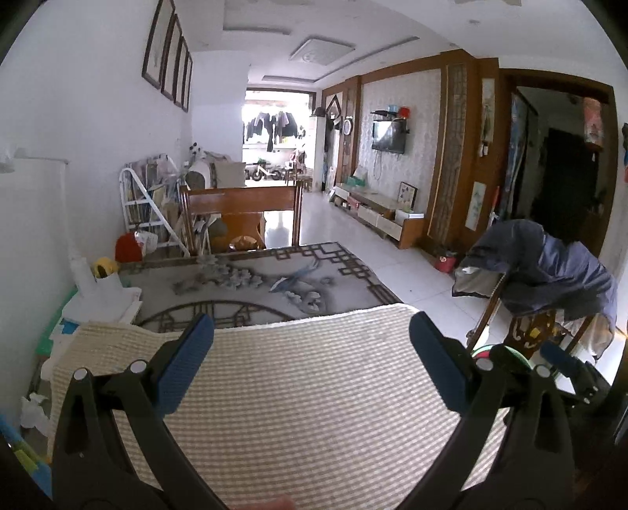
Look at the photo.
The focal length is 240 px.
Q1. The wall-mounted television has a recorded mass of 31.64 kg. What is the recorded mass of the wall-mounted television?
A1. 31.64 kg

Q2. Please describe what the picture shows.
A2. The picture shows a long, white-walled room seen past two dark gripper jaws, with a woven beige cover and a patterned tabletop in front, a wooden chair beyond them, and a wall-mounted television and hanging clothes farther back.

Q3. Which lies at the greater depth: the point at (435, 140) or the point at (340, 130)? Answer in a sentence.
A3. In this photo, of the point at (435, 140) and the point at (340, 130), the more distant one is the point at (340, 130).

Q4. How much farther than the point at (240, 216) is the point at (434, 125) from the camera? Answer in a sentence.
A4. The depth gap between the point at (240, 216) and the farther point at (434, 125) is 1.521 m.

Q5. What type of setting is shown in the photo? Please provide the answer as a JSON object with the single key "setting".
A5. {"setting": "home interior"}

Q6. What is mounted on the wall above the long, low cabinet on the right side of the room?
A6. It is a flat-screen television.

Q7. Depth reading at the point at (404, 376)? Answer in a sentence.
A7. The depth of the point at (404, 376) is 0.348 m.

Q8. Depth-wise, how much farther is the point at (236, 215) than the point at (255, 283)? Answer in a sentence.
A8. The depth gap between the point at (255, 283) and the farther point at (236, 215) is 0.171 m.

